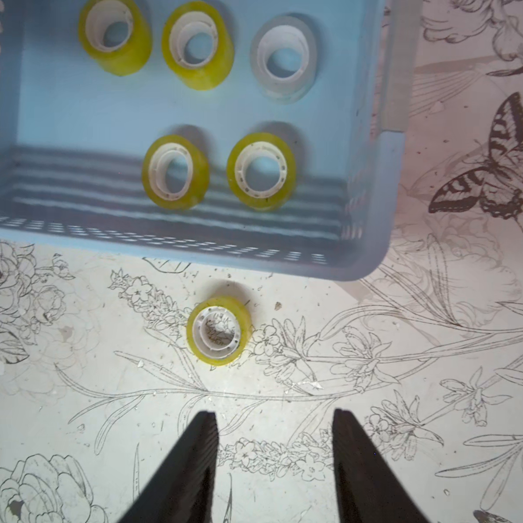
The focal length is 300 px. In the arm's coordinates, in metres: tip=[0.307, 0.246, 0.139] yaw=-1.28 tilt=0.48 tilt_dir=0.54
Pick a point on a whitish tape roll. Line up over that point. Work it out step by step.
Whitish tape roll: pixel (285, 33)
Where the gripper would land: (298, 333)
Offset right in the image ≈ -0.010 m
Offset up in the image ≈ 0.197 m
Image right, in the arm's axes = (cos(yaw), sin(yaw)) = (cos(-1.28), sin(-1.28)) = (0.287, -0.958)
Image up, in the arm's axes = (-sin(yaw), cos(yaw)) = (0.958, 0.287)
Move = offset right × image right + offset up × image up = -0.010 × (0.287, -0.958) + 0.197 × (0.958, 0.287) = (0.186, 0.066) m
Target = tip + move = (0.307, 0.246) + (0.186, 0.066) = (0.493, 0.312) m
Distance to move = √(0.186² + 0.066²) = 0.197 m
Already lined up (within 0.02 m)? 0.197 ≥ 0.02, so no
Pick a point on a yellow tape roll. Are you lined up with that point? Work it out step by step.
Yellow tape roll: pixel (194, 18)
Where the gripper would land: (298, 333)
Offset right in the image ≈ -0.075 m
Offset up in the image ≈ 0.209 m
Image right, in the arm's axes = (cos(yaw), sin(yaw)) = (cos(-1.28), sin(-1.28)) = (0.287, -0.958)
Image up, in the arm's axes = (-sin(yaw), cos(yaw)) = (0.958, 0.287)
Move = offset right × image right + offset up × image up = -0.075 × (0.287, -0.958) + 0.209 × (0.958, 0.287) = (0.179, 0.132) m
Target = tip + move = (0.307, 0.246) + (0.179, 0.132) = (0.486, 0.378) m
Distance to move = √(0.179² + 0.132²) = 0.222 m
Lined up (within 0.02 m)? 0.222 ≥ 0.02, so no
